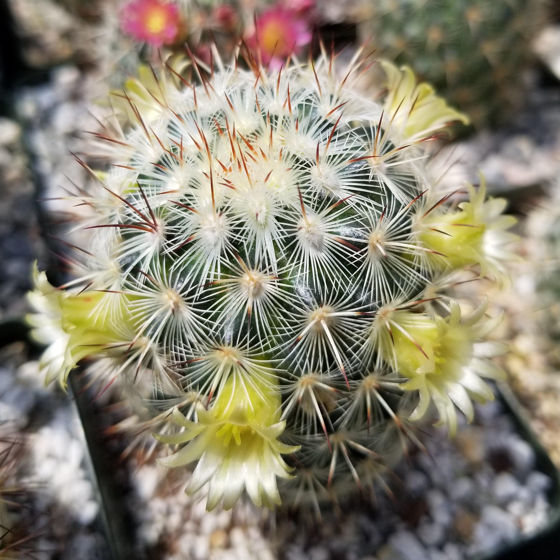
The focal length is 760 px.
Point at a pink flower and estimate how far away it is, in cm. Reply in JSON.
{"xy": [279, 35], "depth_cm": 15.0}
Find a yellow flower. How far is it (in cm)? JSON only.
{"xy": [234, 444], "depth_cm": 9.2}
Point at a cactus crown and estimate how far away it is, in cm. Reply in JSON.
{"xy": [277, 273], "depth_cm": 9.1}
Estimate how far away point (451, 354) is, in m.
0.094
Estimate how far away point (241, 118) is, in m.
0.101
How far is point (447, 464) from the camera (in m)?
0.126
